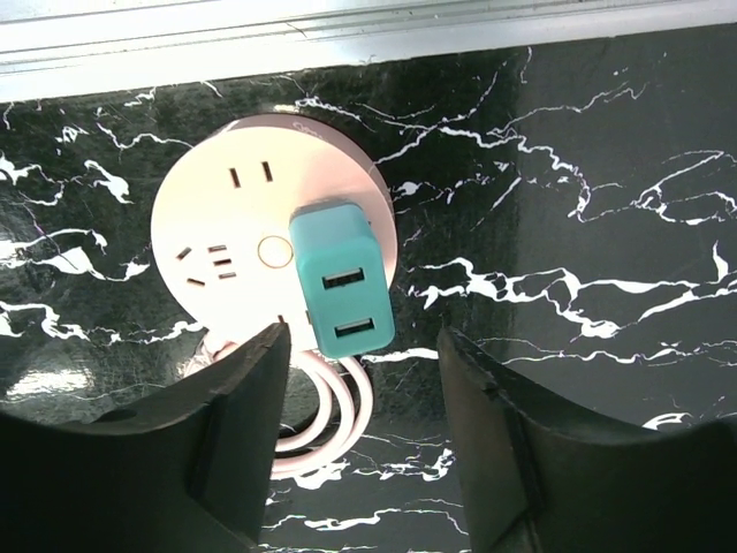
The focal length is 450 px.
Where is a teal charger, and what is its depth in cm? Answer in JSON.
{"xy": [339, 259], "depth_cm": 13.8}
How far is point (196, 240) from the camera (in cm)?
18.0
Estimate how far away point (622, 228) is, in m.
0.21
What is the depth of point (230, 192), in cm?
17.1
